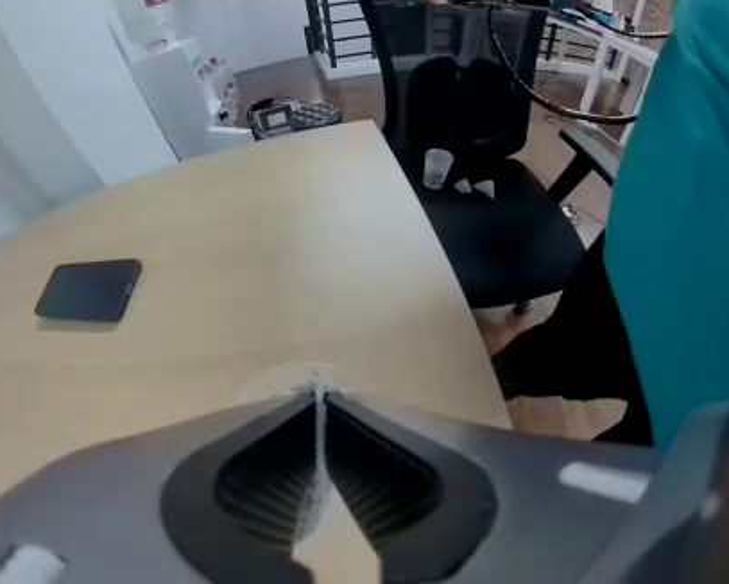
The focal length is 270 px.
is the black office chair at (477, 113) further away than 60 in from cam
Nope.
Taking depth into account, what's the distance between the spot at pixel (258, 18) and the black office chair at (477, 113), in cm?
Approximately 390.9 cm.
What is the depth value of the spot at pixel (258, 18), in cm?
Approximately 235.8 cm.
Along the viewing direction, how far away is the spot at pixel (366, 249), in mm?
Approximately 237 mm.
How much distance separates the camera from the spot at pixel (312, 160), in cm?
Approximately 30.4 cm.
